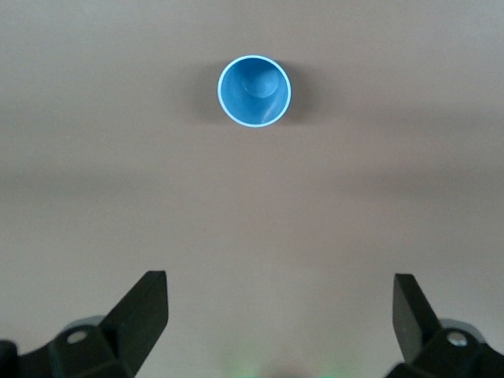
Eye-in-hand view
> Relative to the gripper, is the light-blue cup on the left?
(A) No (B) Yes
B
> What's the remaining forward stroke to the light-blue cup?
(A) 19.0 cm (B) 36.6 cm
B
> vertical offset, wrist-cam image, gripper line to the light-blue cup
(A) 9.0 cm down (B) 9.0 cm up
B
